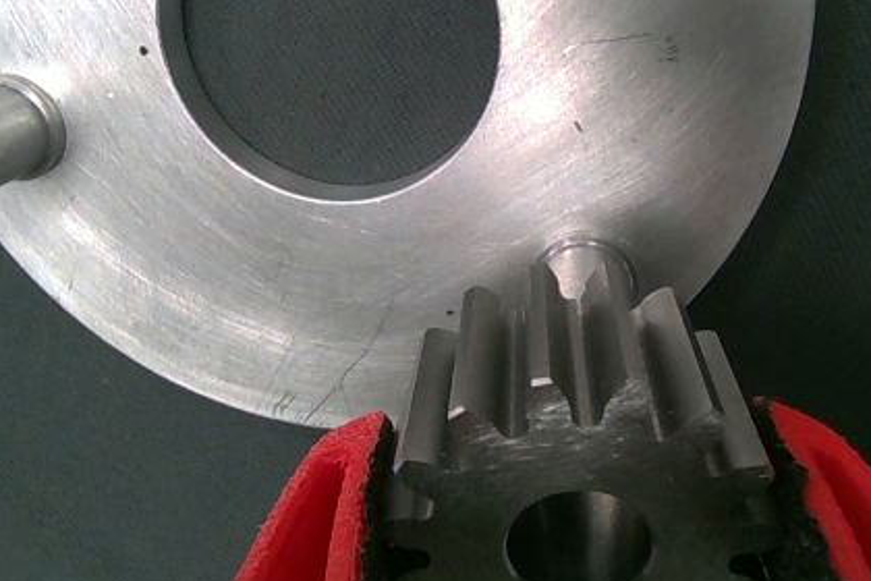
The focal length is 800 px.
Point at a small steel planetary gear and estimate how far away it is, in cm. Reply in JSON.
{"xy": [583, 478], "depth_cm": 7.7}
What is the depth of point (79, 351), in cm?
14.0
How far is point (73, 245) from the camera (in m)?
0.12
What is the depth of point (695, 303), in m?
0.13
